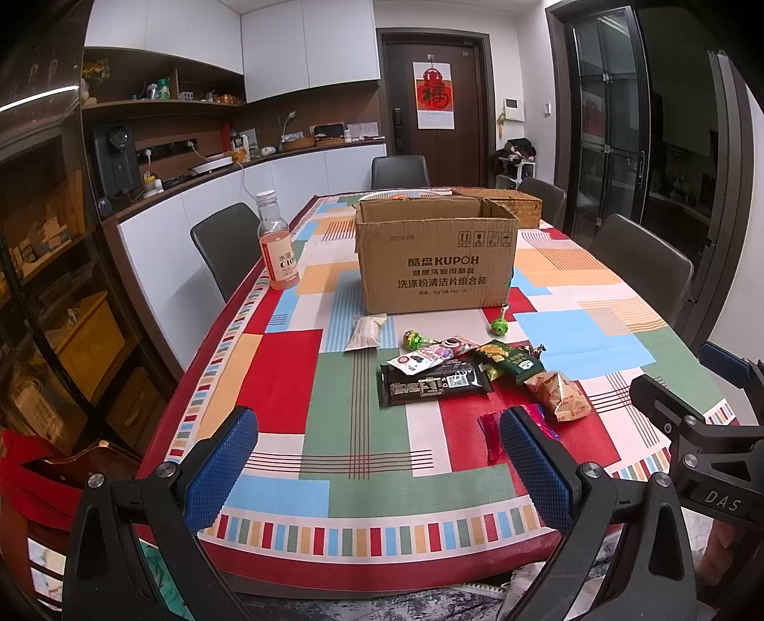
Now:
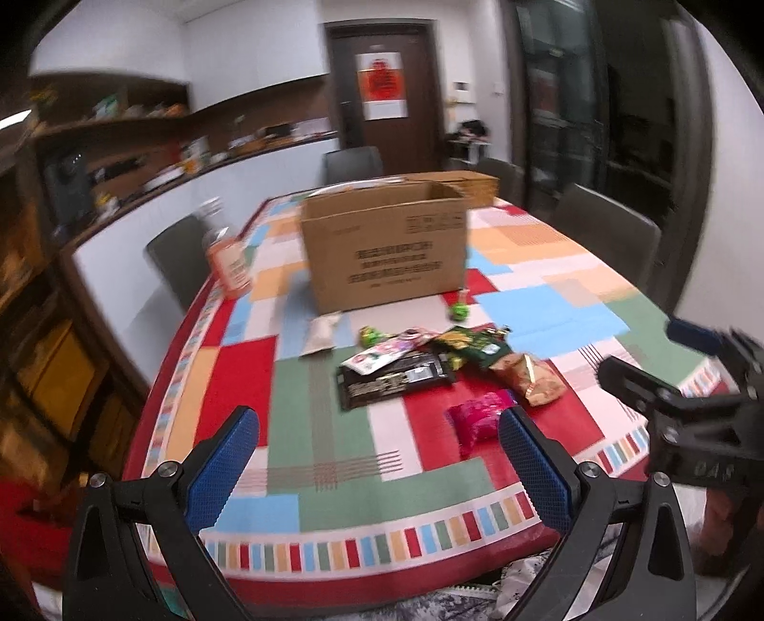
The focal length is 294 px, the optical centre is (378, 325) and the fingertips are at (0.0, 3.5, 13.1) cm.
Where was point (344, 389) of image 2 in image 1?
[384, 387]
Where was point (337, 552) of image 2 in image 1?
[361, 539]
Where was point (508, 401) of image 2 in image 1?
[537, 414]
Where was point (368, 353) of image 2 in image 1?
[411, 355]
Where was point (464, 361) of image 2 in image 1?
[500, 374]
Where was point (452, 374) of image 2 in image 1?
[488, 385]
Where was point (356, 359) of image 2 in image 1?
[400, 360]
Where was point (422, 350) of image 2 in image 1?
[461, 359]
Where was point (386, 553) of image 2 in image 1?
[407, 545]
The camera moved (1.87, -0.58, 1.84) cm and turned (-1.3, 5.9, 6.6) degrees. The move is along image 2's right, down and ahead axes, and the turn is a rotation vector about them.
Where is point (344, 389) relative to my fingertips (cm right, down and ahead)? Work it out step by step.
Match in image 1: (384, 387)
Lens distortion: too large to triangulate
Depth ≈ 31.0 cm
Right of the camera ≈ -3.7 cm
Down from the camera ≈ 6.9 cm
From the fingertips = (right, down, depth) - fingertips = (-3.7, 6.9, 31.0) - (0.0, 3.5, 13.1) = (-3.7, 3.4, 17.9) cm
Between the fingers? no
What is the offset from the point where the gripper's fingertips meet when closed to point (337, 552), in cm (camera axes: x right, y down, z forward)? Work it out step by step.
Match in image 1: (361, 539)
Lens distortion: too large to triangulate
Depth ≈ 18.4 cm
Right of the camera ≈ -3.3 cm
Down from the camera ≈ 18.4 cm
From the fingertips = (right, down, depth) - fingertips = (-3.3, 18.4, 18.4) - (0.0, 3.5, 13.1) = (-3.3, 14.9, 5.3) cm
Between the fingers? no
